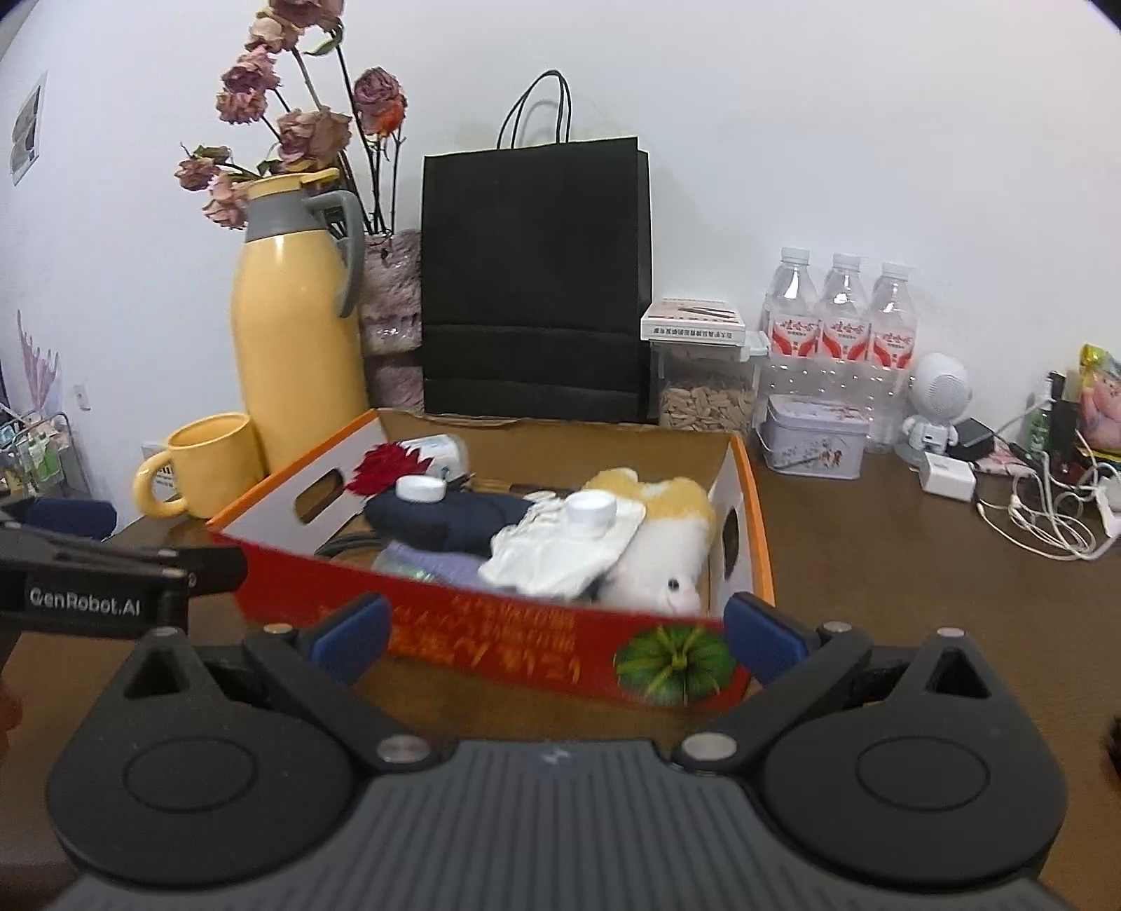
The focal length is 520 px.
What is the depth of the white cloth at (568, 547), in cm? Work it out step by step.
True size ≈ 8.0 cm
Opposite edges: (491, 547), (625, 548)
Apparent size = √((625 - 491)² + (548 - 547)²) = 134 px
Distance = focal length · true size / apparent size = 520 · 8.0 / 134 = 31.0 cm
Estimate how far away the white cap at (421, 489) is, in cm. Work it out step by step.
True size ≈ 3.1 cm
Opposite edges: (395, 489), (445, 489)
Apparent size = 445 - 395 = 50 px
Distance = focal length · true size / apparent size = 520 · 3.1 / 50 = 32.2 cm
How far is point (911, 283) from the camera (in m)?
0.499
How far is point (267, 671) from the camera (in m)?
0.070
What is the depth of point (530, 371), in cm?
56.5
